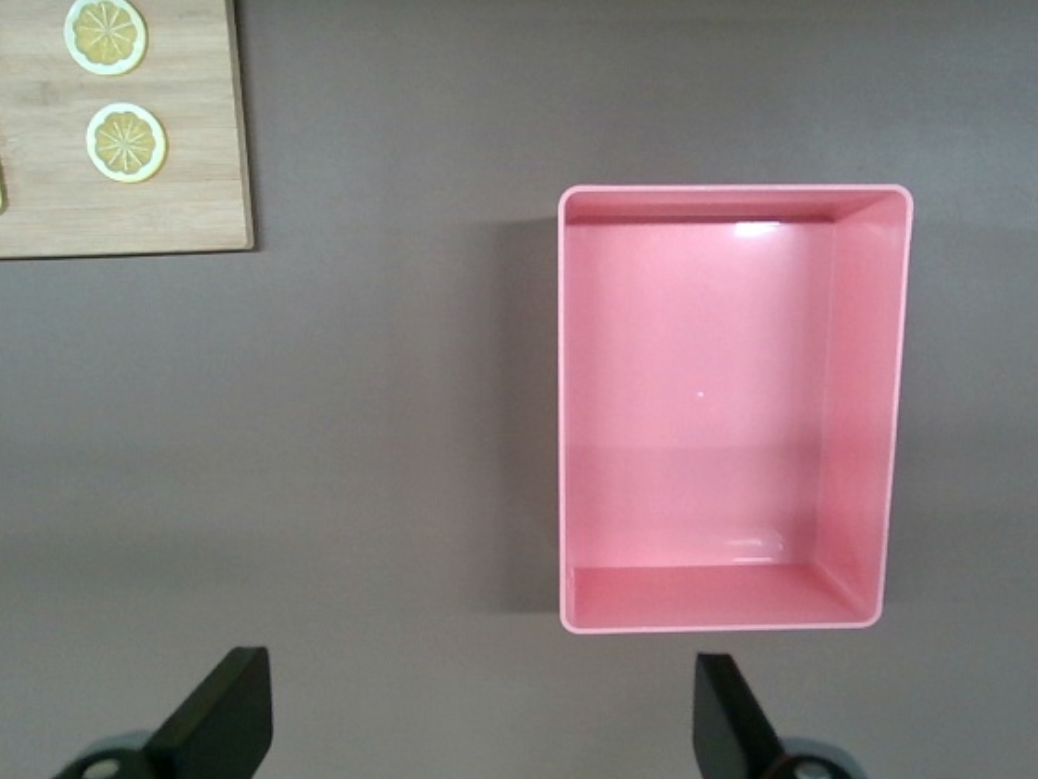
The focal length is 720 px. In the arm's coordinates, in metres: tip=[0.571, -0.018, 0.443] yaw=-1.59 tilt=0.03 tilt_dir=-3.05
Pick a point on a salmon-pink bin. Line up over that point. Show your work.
Salmon-pink bin: pixel (579, 422)
Where the gripper would land: (517, 400)
Gap right in the picture: about 0.052 m
Gap up in the picture: about -0.020 m
Picture right, in the arm's axes = (cos(yaw), sin(yaw)) = (cos(-1.59), sin(-1.59)) = (-0.019, -1.000)
Picture up, in the arm's axes = (-sin(yaw), cos(yaw)) = (1.000, -0.019)
Move = gap right * picture right + gap up * picture up = 0.052 * (-0.019, -1.000) + (-0.020) * (1.000, -0.019) = (-0.021, -0.052) m
Target = tip + move = (0.571, -0.018) + (-0.021, -0.052) = (0.550, -0.070) m
Length of the move = sqrt((-0.021)^2 + (-0.052)^2) = 0.056 m
Lined up before moving (within 0.02 m)? 0.056 >= 0.02, so no
